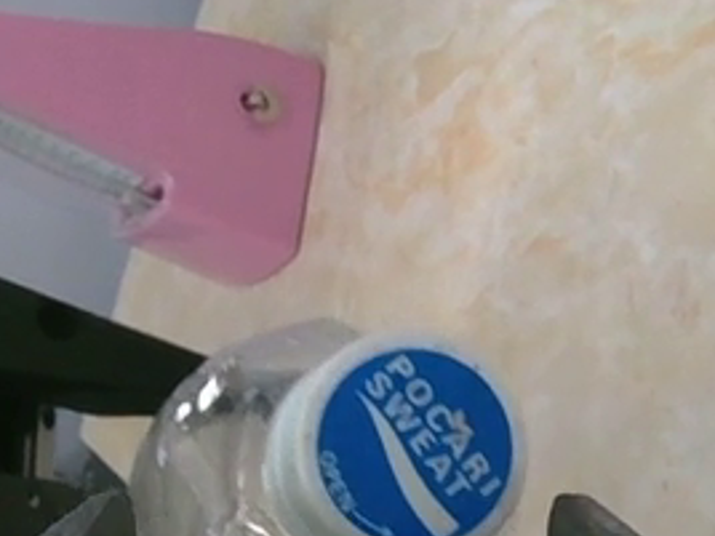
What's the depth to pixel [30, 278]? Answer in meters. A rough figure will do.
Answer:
0.80 m.
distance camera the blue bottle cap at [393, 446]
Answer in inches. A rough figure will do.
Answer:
5 in.
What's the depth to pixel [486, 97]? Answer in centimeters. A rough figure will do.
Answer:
45 cm.
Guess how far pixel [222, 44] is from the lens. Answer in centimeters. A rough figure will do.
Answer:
56 cm.
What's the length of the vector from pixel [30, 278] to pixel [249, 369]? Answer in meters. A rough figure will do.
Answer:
0.65 m.
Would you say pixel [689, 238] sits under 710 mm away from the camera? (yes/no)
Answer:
Yes.
